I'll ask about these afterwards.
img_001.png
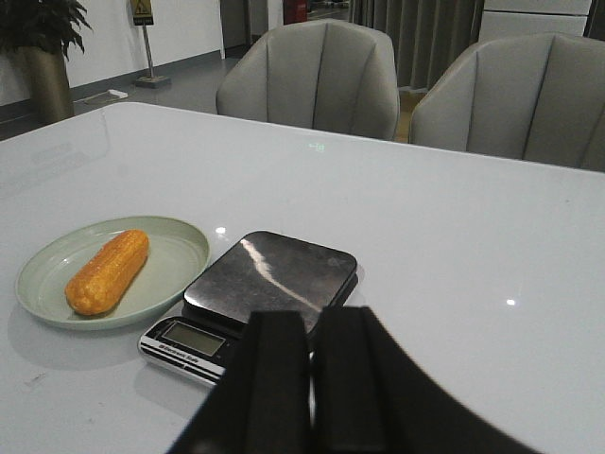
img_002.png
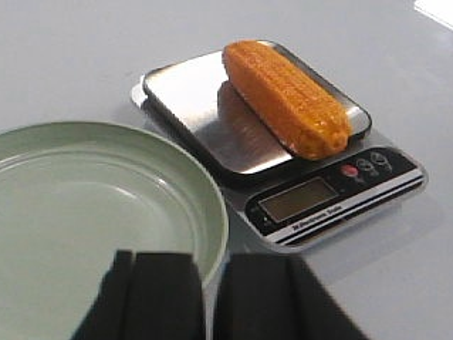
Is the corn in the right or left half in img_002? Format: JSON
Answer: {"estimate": "right"}
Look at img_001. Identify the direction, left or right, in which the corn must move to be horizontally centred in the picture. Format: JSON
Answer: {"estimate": "right"}
